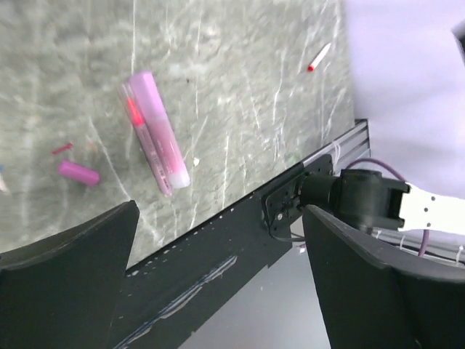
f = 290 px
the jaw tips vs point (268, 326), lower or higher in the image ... Higher
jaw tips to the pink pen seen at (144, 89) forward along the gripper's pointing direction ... 6 inches
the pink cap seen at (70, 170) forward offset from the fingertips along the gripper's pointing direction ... 3 inches
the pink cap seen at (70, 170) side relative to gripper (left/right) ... Left
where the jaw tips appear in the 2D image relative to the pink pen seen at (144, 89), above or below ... Below
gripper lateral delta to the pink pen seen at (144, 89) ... Left: 3 inches
